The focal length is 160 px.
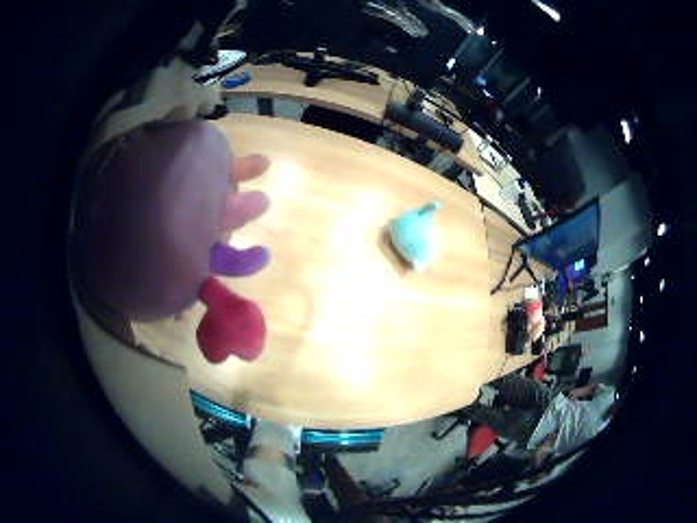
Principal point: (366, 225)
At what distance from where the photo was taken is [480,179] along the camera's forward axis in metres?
0.71

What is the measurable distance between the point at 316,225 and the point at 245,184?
8.19 inches

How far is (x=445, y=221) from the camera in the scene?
46.7 centimetres

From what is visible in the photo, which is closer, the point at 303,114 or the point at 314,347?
the point at 314,347

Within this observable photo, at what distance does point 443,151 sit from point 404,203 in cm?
28.9

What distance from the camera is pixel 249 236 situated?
29.2cm

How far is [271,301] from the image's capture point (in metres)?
0.27

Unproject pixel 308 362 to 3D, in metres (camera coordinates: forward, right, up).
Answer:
(0.252, -0.104, -0.227)

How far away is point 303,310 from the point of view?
0.28 metres

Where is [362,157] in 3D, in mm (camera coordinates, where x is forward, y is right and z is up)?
(449, -4, 244)

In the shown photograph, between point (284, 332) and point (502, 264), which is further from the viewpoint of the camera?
point (502, 264)

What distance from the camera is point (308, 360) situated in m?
0.25

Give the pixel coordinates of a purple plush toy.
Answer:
(153, 227)

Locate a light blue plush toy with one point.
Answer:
(414, 234)

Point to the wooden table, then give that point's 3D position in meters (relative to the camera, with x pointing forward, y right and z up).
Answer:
(349, 349), at (0.282, -0.028, -0.211)

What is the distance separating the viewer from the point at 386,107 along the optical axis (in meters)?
0.42

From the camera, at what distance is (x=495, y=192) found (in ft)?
2.41

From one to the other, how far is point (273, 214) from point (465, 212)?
1.923ft

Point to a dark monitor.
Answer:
(571,234)

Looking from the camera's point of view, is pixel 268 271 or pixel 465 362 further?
pixel 465 362

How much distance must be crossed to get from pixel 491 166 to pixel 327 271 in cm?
117.6
